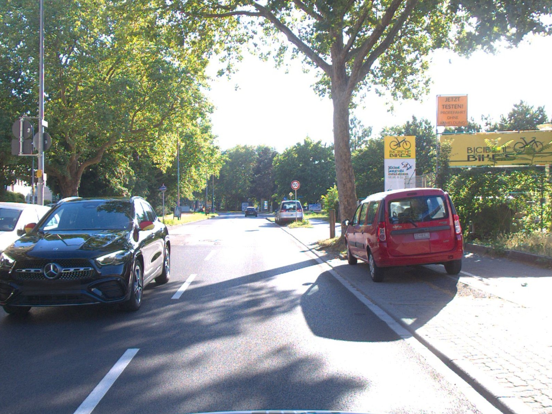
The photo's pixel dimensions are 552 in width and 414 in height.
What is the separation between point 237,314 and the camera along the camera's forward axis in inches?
298

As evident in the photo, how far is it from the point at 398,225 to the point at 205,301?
3.84 meters

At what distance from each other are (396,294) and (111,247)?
4.56 m

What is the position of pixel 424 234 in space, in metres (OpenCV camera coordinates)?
(2.67, 0.46, 10.11)

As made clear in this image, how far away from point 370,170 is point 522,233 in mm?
53481

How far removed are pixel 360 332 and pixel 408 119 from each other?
212 ft

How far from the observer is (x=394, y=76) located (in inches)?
786

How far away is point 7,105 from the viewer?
3784 cm

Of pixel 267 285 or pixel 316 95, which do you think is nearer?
pixel 267 285

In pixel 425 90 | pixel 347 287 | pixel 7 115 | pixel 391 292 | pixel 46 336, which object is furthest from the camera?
pixel 7 115

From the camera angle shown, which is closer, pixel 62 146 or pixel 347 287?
pixel 347 287

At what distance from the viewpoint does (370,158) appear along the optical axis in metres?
69.5

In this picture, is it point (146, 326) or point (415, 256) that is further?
point (415, 256)

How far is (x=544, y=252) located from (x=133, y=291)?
28.6 ft

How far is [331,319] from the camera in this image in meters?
7.32

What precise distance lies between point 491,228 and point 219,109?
3030 centimetres

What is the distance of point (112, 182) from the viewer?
53.2 m

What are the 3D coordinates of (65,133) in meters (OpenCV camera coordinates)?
(-16.09, -5.32, 42.19)

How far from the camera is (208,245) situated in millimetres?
19142

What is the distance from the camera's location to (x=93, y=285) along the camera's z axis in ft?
24.4

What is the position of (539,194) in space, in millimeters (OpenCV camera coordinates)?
(8212, -387, 17543)

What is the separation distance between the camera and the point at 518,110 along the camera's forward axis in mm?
62688

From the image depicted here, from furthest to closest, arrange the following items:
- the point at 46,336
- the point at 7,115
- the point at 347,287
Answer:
the point at 7,115
the point at 347,287
the point at 46,336
